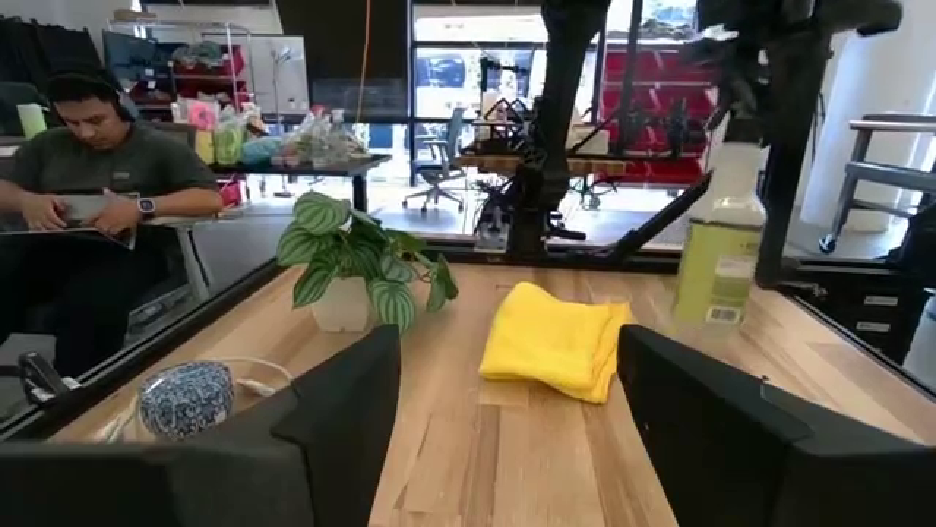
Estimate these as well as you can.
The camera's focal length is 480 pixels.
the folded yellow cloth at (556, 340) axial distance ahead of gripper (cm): 30.7
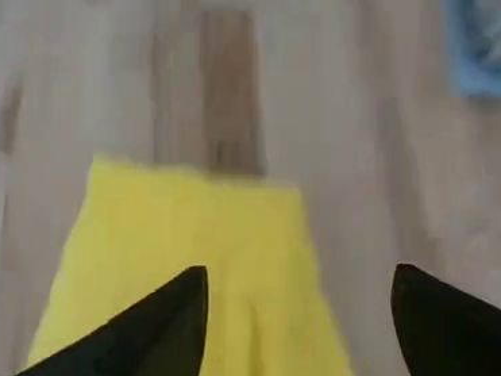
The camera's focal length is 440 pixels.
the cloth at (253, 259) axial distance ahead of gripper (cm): 10.0
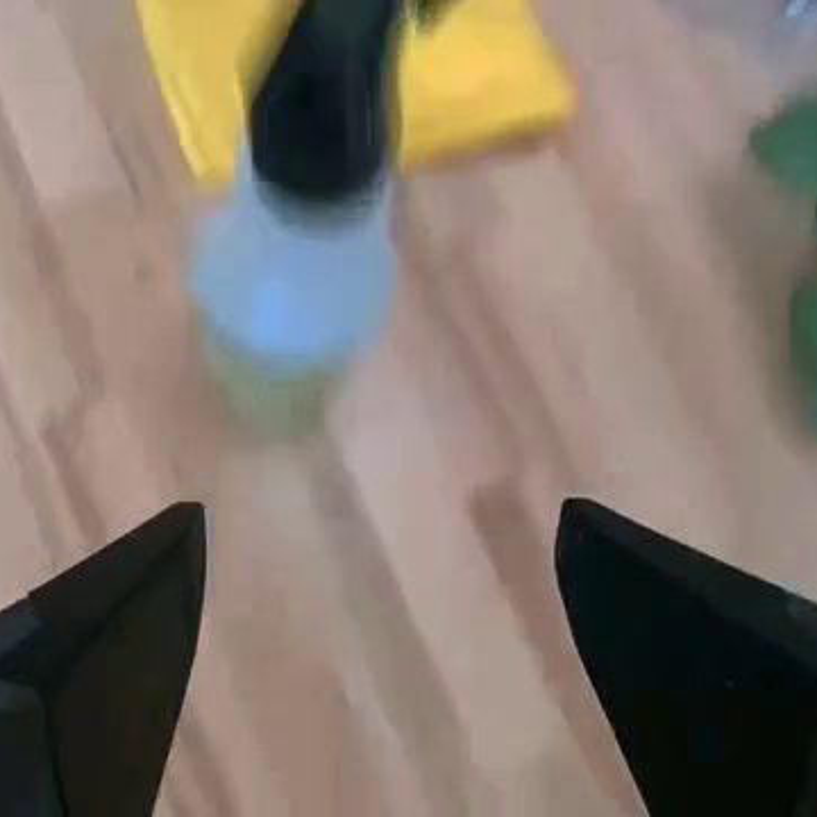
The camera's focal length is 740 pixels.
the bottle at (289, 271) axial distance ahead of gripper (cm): 13.4
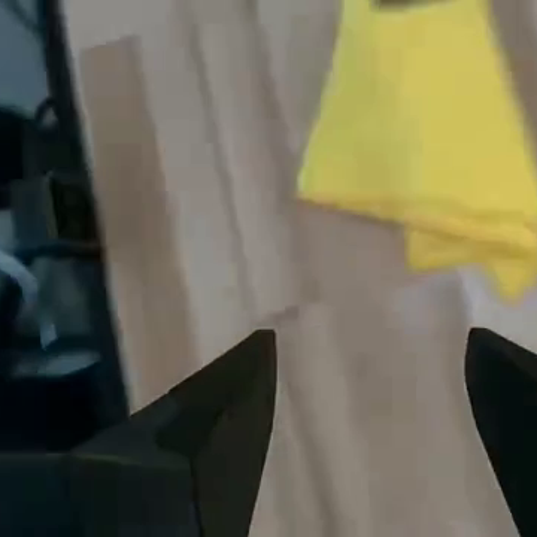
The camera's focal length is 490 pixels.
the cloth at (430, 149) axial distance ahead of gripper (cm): 20.5
